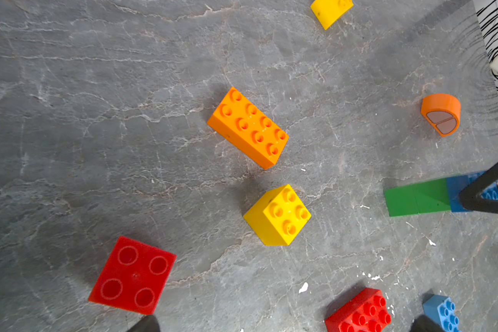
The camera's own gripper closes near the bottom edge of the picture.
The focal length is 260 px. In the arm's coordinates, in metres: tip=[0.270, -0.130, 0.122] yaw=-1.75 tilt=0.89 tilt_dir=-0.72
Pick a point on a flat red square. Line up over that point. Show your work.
Flat red square: pixel (133, 276)
Spot straight below the gripper: (201, 288)
Offset right in the picture ≈ -0.047 m
Offset up in the picture ≈ 0.012 m
Picture right, in the arm's axes = (cos(yaw), sin(yaw)) = (cos(-1.75), sin(-1.75)) = (-0.178, -0.984)
Picture up, in the arm's axes = (-sin(yaw), cos(yaw)) = (0.984, -0.178)
Move = offset right · picture right + offset up · picture up = -0.047 · (-0.178, -0.984) + 0.012 · (0.984, -0.178) = (0.020, 0.044) m
New position = tip + move = (0.270, -0.130) + (0.020, 0.044) = (0.290, -0.086) m
Length of the move = √(0.020² + 0.044²) = 0.048 m
Lined up before the move (within 0.02 m)? 0.048 ≥ 0.02, so no
